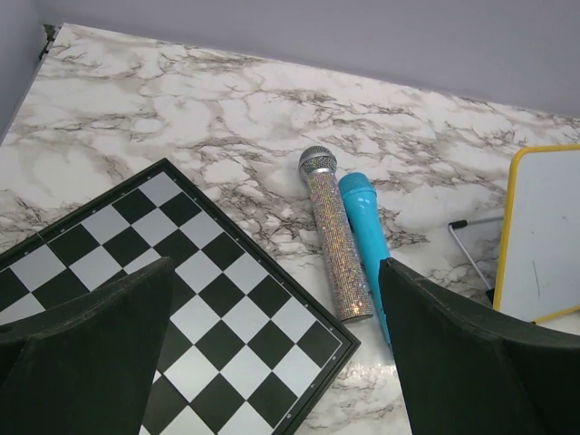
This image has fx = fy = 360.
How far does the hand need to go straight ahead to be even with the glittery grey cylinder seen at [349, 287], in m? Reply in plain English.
To be level with the glittery grey cylinder seen at [349, 287], the gripper must still advance 0.113 metres.
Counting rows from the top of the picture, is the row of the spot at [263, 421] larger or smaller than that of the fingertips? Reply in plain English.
The row number is larger for the spot at [263, 421].
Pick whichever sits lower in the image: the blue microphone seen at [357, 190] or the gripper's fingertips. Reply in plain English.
In the image, the gripper's fingertips appear lower than the blue microphone seen at [357, 190].
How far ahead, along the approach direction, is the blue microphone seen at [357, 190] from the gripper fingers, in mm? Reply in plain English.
Along the tool axis, the blue microphone seen at [357, 190] sits beyond the tool tip by 236 millimetres.
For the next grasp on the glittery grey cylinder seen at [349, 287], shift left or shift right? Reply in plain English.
In this image, the glittery grey cylinder seen at [349, 287] sits on the gripper's right.
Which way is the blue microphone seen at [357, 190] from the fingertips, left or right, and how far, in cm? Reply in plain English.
With respect to the gripper tips, the lateral displacement of the blue microphone seen at [357, 190] is 8.8 centimetres to the right.
